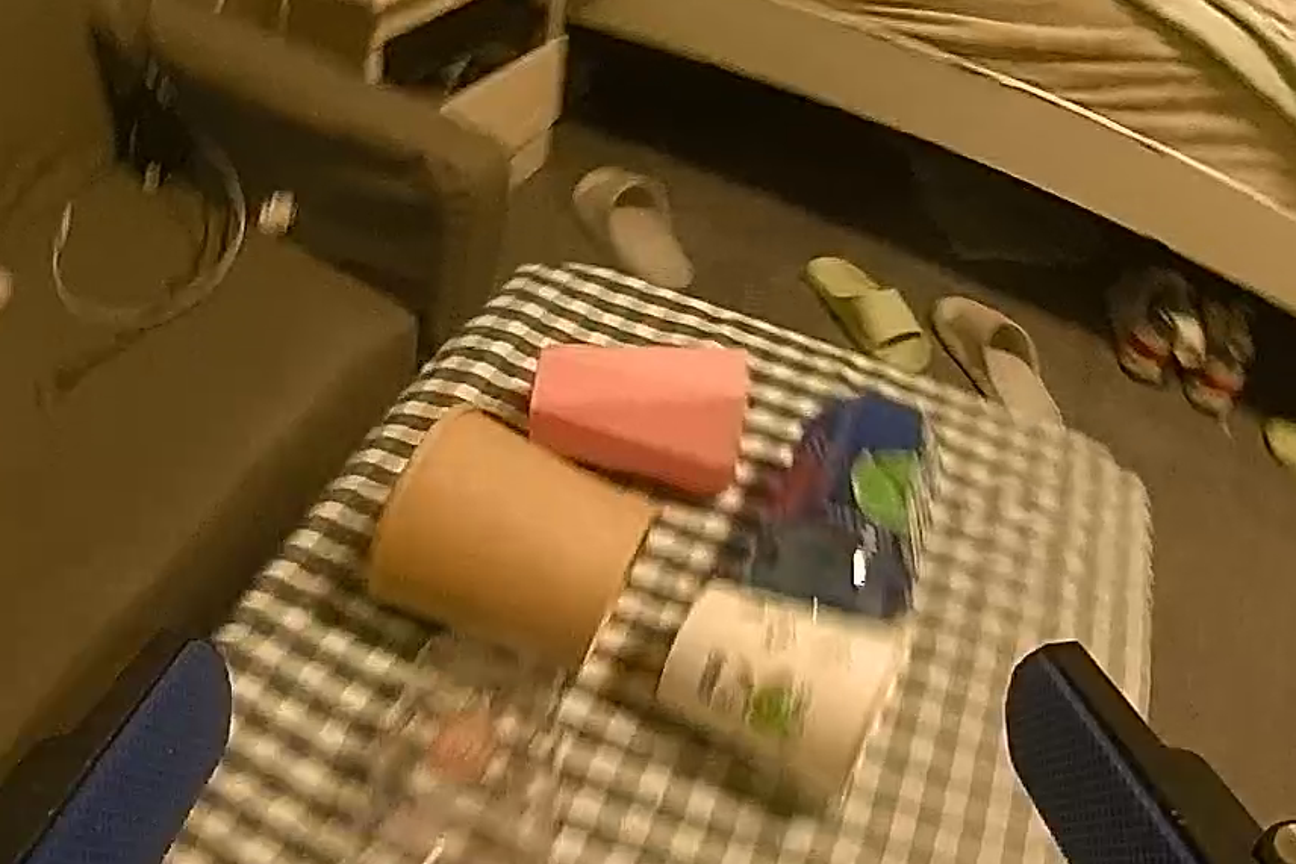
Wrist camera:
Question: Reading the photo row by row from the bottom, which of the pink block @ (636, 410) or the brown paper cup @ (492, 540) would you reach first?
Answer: The brown paper cup

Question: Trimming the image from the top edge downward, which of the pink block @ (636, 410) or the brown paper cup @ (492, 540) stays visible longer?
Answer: The brown paper cup

